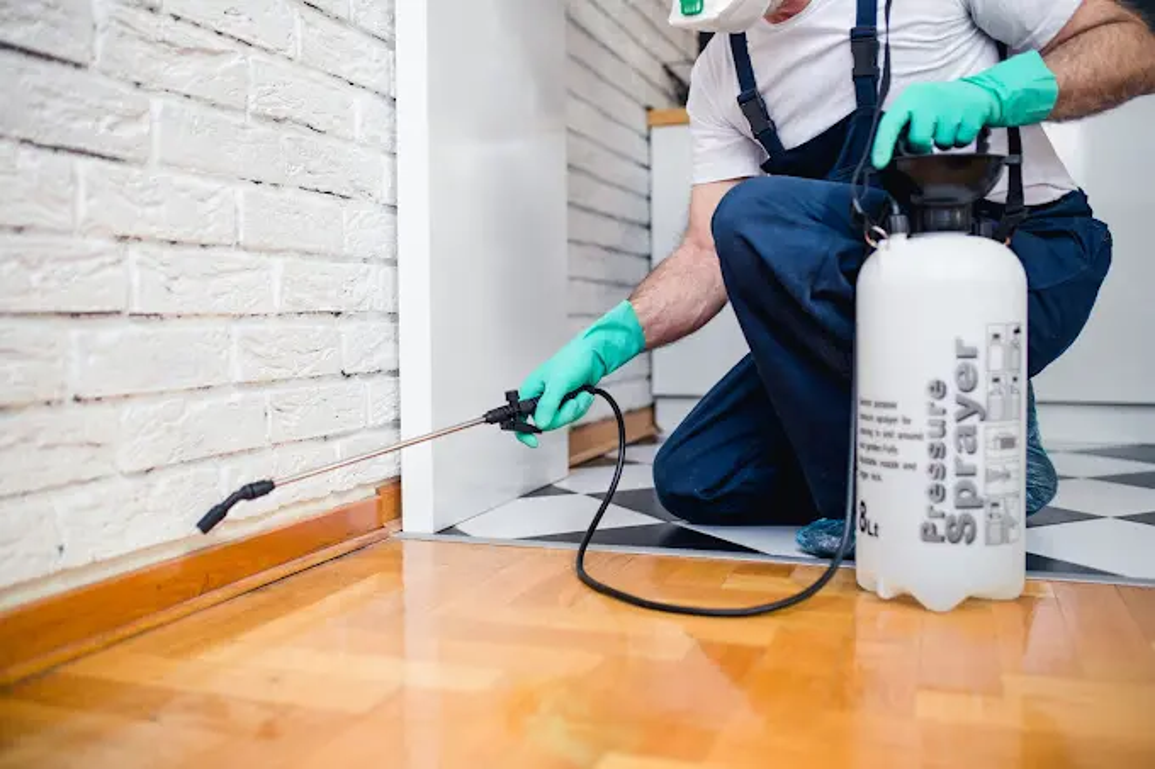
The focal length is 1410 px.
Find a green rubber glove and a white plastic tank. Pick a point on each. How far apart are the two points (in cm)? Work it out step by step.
Green rubber glove: at (969, 107), depth ≈ 172.2 cm
White plastic tank: at (943, 396), depth ≈ 162.8 cm
Difference in the image plane ≈ 35.6 cm
Depth difference = 172.2 − 162.8 = 9.4 cm
Total distance = √(difference in the image plane² + depth difference²) = √(35.6² + 9.4²) = 36.8 cm
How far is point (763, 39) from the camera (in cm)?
212.6
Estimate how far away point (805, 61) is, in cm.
207.1
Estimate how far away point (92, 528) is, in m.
1.59
